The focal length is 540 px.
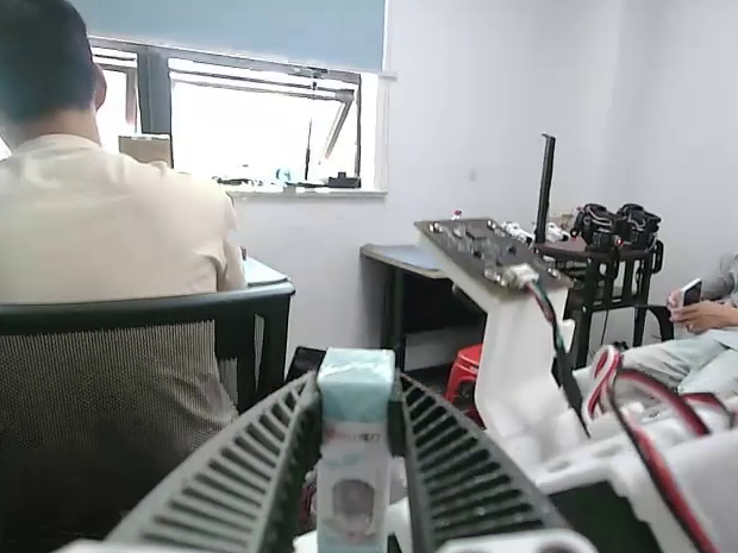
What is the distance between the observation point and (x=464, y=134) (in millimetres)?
2945

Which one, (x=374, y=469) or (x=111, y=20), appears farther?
(x=111, y=20)

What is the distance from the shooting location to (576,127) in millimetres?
3258

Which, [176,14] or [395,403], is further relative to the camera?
[176,14]

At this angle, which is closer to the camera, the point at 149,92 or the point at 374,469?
the point at 374,469

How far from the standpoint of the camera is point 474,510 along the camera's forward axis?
8.9 centimetres

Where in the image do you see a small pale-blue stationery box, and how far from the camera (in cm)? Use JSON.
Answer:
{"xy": [355, 467], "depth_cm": 12.9}

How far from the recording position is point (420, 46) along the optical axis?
2.71 meters

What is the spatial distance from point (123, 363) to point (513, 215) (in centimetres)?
285.3

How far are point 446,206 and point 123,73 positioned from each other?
1695 mm

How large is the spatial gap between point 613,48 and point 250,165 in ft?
7.53

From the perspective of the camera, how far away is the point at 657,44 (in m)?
2.96

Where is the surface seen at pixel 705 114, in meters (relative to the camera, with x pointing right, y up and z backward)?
(1.682, 0.811, -2.763)

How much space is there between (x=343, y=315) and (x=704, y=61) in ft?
7.27

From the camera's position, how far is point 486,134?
9.863ft

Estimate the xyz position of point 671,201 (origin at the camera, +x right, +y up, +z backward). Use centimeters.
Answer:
(160.4, 39.8, -293.3)

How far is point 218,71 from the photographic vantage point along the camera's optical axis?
91.38 inches

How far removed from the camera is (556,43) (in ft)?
10.14
